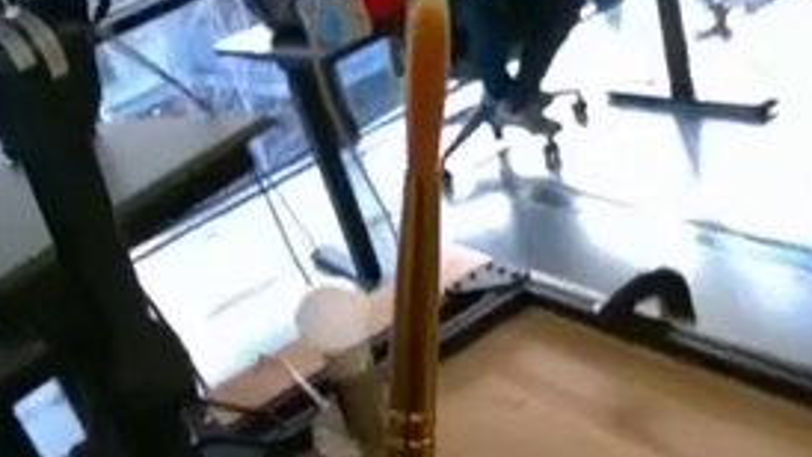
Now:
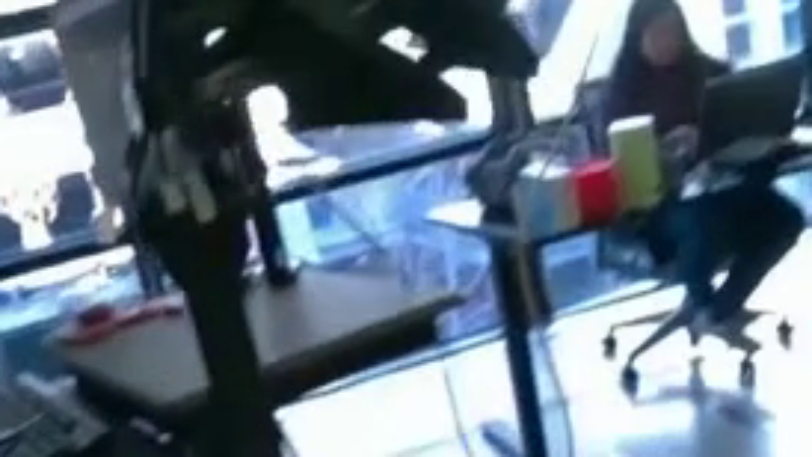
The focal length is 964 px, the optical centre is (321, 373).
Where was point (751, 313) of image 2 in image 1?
[547, 95]
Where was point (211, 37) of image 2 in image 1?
out of view
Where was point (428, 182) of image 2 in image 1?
[206, 17]
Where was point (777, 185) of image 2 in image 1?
out of view
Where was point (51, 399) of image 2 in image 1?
out of view
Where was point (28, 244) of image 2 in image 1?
out of view
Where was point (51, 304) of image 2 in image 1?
out of view
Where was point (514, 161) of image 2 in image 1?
out of view
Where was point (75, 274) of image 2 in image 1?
out of view
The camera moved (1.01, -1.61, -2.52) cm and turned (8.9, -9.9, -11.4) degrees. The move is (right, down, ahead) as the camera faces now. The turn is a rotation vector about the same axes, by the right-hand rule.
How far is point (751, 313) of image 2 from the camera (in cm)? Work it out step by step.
Same point in image 1: (547, 95)
Lens distortion: small
With the camera's turn undone = (547, 95) rotated by (-8.9, 9.9, 11.4) degrees = (760, 307)
Disparity in x = 760 - 751 = 9 px, too small to triangulate
Depth by eye ~ 341.8 cm
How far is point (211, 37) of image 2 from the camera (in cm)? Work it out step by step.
Same point in image 1: out of view, so can't triangulate
Depth by eye ~ 36.8 cm
